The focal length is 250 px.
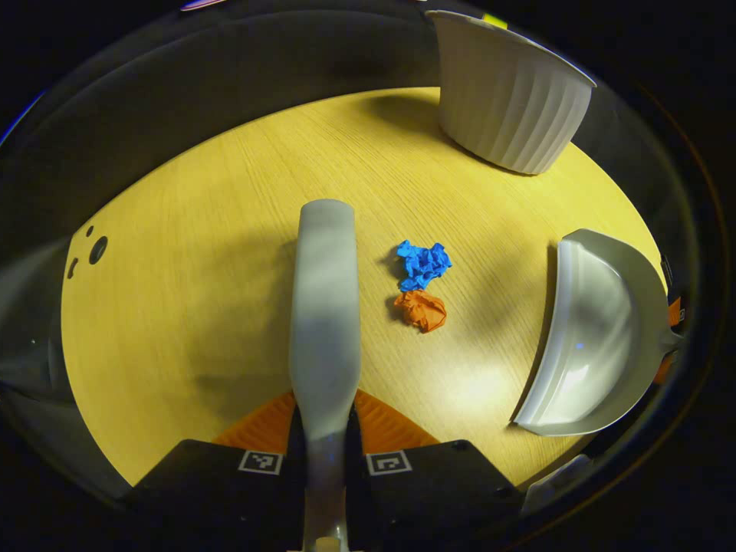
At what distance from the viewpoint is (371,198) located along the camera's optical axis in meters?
0.24

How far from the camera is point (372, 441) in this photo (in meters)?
0.08

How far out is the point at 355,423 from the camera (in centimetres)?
9.2

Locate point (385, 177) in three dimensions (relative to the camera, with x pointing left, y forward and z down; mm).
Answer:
(-23, 254, -124)

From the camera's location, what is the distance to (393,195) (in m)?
0.24

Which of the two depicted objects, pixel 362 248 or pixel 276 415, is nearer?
pixel 276 415

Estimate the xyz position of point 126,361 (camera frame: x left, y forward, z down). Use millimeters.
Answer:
(247, 147, 105)

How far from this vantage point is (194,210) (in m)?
0.22

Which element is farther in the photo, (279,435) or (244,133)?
(244,133)

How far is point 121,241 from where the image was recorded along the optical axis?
0.20 meters

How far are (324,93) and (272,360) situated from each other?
478 millimetres

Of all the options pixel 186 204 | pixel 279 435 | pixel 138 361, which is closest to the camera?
pixel 279 435

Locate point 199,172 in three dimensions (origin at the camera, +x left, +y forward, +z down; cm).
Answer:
(22.1, 24.8, -16.5)

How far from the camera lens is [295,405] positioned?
0.10 meters

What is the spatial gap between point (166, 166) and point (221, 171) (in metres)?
0.14

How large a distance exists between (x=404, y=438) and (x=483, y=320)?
144mm

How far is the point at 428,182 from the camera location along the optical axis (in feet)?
0.83

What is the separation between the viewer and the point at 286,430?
81mm

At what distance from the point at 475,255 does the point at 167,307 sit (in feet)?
1.00

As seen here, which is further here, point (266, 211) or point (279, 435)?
point (266, 211)

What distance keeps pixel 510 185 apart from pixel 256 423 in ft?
1.19

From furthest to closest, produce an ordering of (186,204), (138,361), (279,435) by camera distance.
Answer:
(186,204)
(138,361)
(279,435)

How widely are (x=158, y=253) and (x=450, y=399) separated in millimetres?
334
